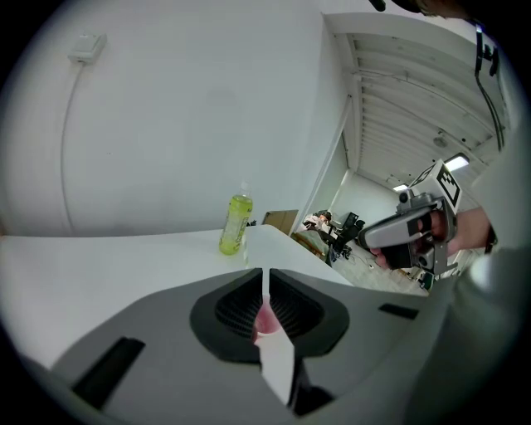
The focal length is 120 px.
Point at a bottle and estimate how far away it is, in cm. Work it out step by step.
Location: (241, 207)
Edges: (227, 216), (247, 221)
Apparent span = sqrt((247 - 227)**2 + (221 - 216)**2) = 21 px
Real span ~ 5.5 cm
Depth = focal length * real span / apparent span = 120 * 5.5 / 21 = 31.4 cm
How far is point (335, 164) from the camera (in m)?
2.50
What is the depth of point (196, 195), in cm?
45.5
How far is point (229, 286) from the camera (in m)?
0.07
